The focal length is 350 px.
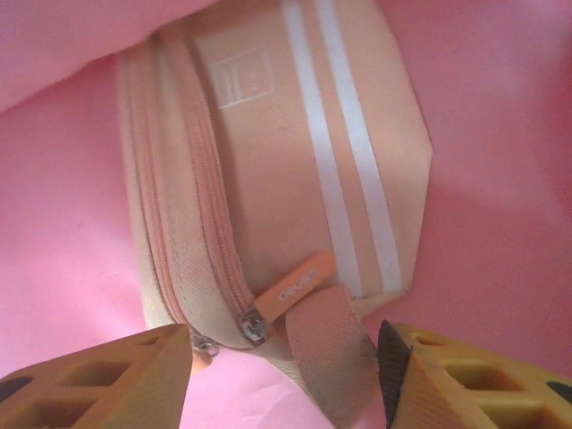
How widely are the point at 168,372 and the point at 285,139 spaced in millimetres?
77

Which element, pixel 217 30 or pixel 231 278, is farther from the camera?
pixel 217 30

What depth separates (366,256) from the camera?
0.113 m

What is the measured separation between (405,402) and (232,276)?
5.6 cm

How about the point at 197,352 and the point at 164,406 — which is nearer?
the point at 164,406

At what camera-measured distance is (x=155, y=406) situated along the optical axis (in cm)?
7.1

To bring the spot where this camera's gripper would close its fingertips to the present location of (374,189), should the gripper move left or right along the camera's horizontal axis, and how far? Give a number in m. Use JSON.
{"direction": "right", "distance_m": 0.029}

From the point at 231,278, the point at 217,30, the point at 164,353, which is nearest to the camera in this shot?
the point at 164,353

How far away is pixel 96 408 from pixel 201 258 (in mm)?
55

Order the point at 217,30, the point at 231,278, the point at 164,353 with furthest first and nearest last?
1. the point at 217,30
2. the point at 231,278
3. the point at 164,353

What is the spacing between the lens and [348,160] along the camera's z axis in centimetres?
11.5

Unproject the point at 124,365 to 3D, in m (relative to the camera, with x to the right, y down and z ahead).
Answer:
(-0.032, 0.031, 0.071)

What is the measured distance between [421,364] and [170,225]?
0.081 m

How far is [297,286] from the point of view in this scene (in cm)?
10.5

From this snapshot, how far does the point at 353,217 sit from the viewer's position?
114 millimetres

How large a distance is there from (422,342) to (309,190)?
0.185 feet

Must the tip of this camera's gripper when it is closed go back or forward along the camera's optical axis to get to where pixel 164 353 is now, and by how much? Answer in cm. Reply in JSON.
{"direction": "back", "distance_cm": 1.9}

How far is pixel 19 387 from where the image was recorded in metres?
0.061

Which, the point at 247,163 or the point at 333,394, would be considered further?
the point at 247,163

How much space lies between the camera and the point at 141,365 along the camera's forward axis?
0.223ft

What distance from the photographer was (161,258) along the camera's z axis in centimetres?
11.1

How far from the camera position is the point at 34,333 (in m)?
0.141

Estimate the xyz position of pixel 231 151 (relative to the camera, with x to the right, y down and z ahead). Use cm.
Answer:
(-1.8, -2.1, 12.0)

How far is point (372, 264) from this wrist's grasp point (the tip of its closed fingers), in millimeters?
38

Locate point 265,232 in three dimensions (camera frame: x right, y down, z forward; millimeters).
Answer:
(-6, 7, 115)

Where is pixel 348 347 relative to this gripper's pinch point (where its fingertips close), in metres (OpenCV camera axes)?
(0.017, 0.002, 0.001)
